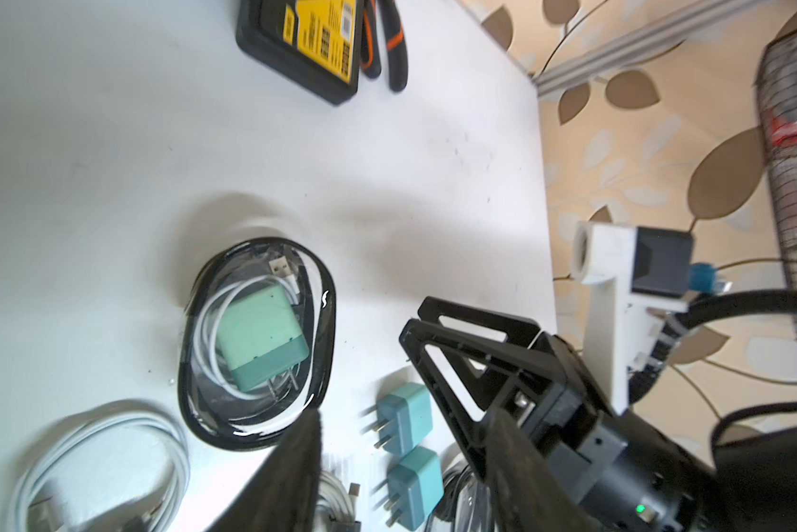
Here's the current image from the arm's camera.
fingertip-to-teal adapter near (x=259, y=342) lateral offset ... Left: 8.2 centimetres.
